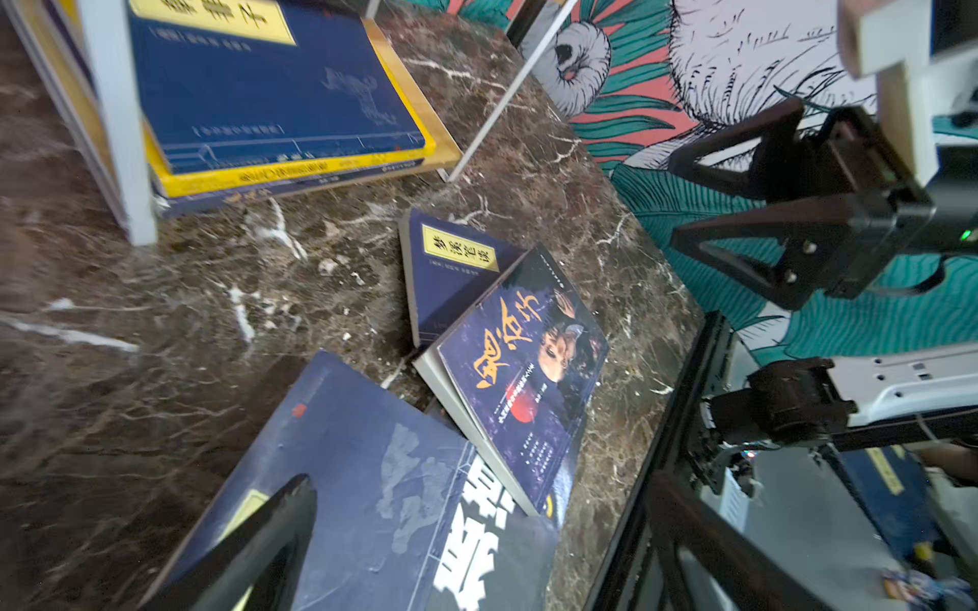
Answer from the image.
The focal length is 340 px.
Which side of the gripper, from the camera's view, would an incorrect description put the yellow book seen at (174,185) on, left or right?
right
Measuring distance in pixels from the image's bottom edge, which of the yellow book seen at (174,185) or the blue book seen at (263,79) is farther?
the blue book
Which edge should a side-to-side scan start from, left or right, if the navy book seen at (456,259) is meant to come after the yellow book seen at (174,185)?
left
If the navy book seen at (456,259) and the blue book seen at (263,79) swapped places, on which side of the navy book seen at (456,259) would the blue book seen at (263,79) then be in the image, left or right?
right
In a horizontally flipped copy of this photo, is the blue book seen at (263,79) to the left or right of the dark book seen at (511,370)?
right
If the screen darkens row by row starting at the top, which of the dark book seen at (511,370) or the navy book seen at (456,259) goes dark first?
the navy book
